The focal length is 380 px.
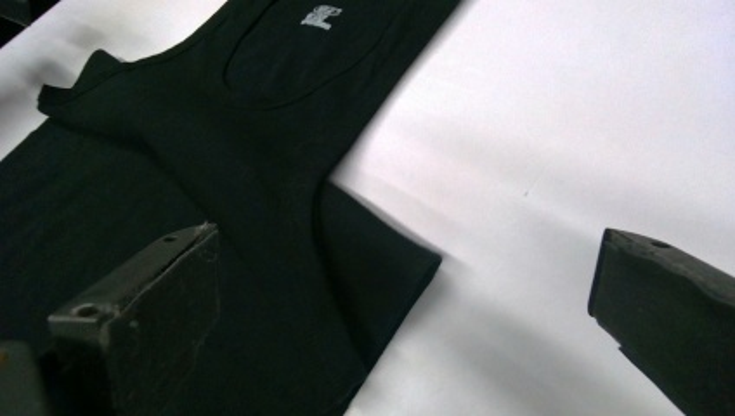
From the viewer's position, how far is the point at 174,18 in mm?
358

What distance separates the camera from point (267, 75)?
27.2 centimetres

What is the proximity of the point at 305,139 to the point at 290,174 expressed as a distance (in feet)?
0.08

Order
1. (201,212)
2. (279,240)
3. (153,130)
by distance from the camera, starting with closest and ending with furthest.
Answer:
(279,240) → (201,212) → (153,130)

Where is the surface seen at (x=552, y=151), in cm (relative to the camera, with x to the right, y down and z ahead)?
(9.1, -2.8, 18.3)

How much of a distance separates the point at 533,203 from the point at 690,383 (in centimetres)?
11.3

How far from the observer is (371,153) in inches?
8.44

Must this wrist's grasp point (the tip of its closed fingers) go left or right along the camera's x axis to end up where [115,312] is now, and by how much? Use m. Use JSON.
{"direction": "left", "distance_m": 0.046}

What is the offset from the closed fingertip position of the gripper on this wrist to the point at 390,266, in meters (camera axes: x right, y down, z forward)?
(0.003, 0.018, 0.065)

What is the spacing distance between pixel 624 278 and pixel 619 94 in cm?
14.6

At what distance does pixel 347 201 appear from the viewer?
0.20 m

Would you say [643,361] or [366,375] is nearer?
[643,361]

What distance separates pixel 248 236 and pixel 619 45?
0.23m

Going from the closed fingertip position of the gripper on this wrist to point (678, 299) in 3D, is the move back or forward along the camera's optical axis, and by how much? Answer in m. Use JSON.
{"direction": "back", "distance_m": 0.044}

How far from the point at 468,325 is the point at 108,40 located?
434 millimetres

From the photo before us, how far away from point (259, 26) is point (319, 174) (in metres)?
0.17

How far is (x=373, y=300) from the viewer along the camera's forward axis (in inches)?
6.78

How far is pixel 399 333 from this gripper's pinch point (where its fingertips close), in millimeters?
70

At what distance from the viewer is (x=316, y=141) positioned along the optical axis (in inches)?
8.98

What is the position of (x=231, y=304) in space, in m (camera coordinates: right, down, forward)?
(-0.070, 0.049, 0.194)

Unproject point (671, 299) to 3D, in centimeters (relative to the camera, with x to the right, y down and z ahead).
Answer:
(5.7, 1.7, 7.0)

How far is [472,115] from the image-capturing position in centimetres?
20.6

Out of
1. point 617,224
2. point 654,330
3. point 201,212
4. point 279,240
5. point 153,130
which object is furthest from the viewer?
point 153,130

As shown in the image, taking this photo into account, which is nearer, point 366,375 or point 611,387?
point 611,387

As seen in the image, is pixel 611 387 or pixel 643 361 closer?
pixel 643 361

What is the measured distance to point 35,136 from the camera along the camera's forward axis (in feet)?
1.09

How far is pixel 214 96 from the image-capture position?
27.9 centimetres
